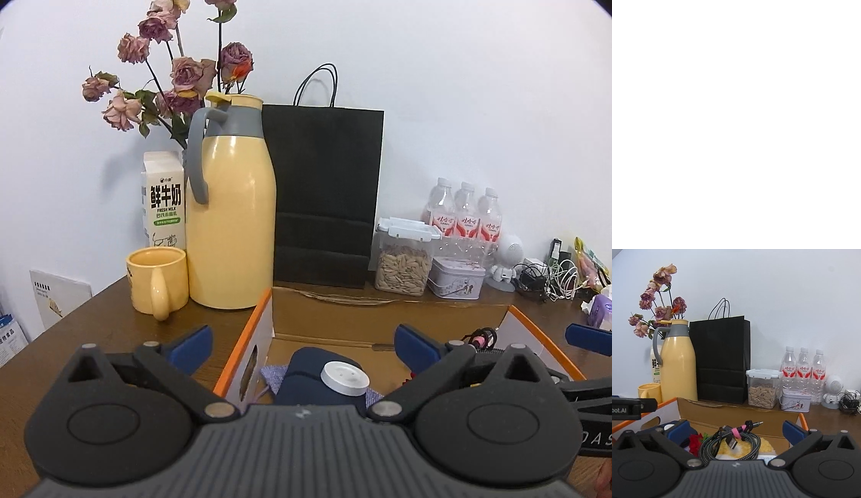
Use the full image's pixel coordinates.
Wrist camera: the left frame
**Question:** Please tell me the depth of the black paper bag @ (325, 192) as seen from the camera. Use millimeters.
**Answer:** 498 mm

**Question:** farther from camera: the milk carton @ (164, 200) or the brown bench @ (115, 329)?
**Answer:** The milk carton

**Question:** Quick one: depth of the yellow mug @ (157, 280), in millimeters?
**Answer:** 333 mm

